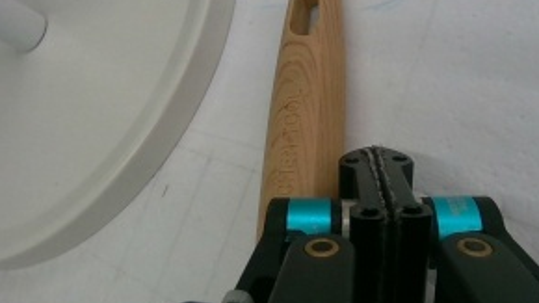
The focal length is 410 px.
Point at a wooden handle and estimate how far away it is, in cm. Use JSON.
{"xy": [305, 144], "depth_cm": 9.6}
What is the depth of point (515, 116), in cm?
10.3
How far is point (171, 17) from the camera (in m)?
0.15
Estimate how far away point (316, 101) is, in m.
0.11
